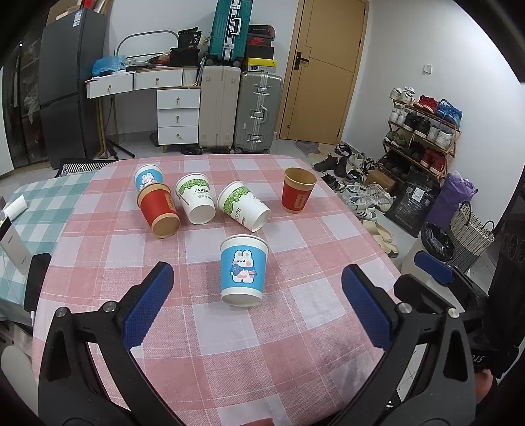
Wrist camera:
1. Would a ruler show the red cup at (298,194) as wider than 12 cm?
No.
2. Let me know the length of the red cup at (298,194). Answer in cm.
I'd guess 10.2 cm.
3. Could you estimate how far the red cup at (298,194) is from the camera in cm?
I'd estimate 41.4 cm.
